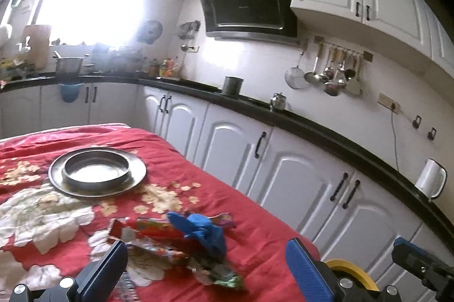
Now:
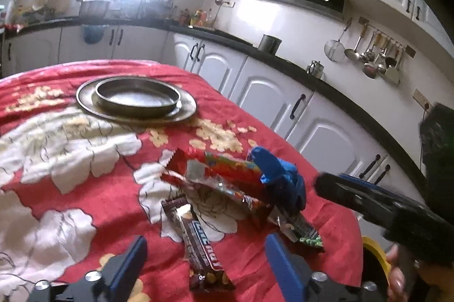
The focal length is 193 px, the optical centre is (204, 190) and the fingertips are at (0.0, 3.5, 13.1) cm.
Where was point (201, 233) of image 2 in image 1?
[127, 280]
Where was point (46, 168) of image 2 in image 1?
[30, 236]
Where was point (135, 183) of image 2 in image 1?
[89, 246]
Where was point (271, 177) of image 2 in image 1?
[187, 234]
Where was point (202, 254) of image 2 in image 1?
[126, 294]
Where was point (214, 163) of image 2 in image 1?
[144, 227]
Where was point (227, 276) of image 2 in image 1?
out of view
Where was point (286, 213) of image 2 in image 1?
[204, 261]
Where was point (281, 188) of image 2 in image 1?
[196, 242]
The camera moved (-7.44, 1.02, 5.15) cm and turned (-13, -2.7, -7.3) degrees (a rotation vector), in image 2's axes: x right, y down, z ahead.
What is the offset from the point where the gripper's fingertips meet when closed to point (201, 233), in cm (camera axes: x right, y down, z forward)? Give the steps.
In image 1: (127, 280)
Lens distortion: too large to triangulate
Depth ≈ 13.3 cm
Right of the camera = (x - centre x) × depth / focal length = (201 - 204) × 13.3 / 193 = -0.2 cm
Down from the camera = (y - centre y) × depth / focal length = (233 - 190) × 13.3 / 193 = 3.0 cm
From the fingertips = (right, down, depth) - fingertips = (-0.2, 3.0, 13.3) - (0.0, 3.5, 13.1) = (-0.2, -0.5, 0.2) cm
Between the fingers? yes
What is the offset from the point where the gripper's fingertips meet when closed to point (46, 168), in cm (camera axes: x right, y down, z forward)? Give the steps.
In image 1: (30, 236)
Lens distortion: too large to triangulate
Depth ≈ 12.1 cm
Right of the camera ≈ -13.2 cm
Down from the camera ≈ -1.8 cm
From the fingertips = (right, down, depth) - fingertips = (-13.2, -1.8, 12.1) - (0.0, 3.5, 13.1) = (-13.2, -5.3, -1.0) cm
Between the fingers? no
